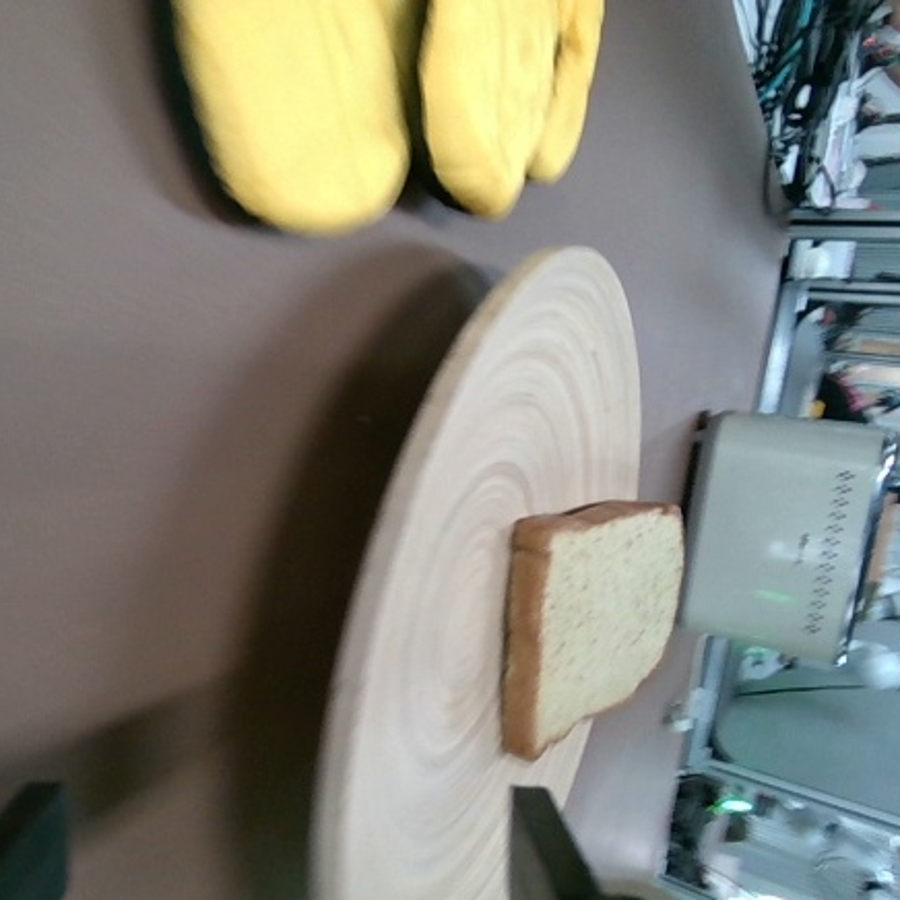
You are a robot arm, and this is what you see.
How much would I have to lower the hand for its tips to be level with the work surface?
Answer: about 5.1 cm
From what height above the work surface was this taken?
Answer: about 13.2 cm
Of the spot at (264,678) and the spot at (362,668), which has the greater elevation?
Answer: the spot at (362,668)
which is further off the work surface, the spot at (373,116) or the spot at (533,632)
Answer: the spot at (533,632)
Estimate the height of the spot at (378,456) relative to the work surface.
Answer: about 0.0 cm
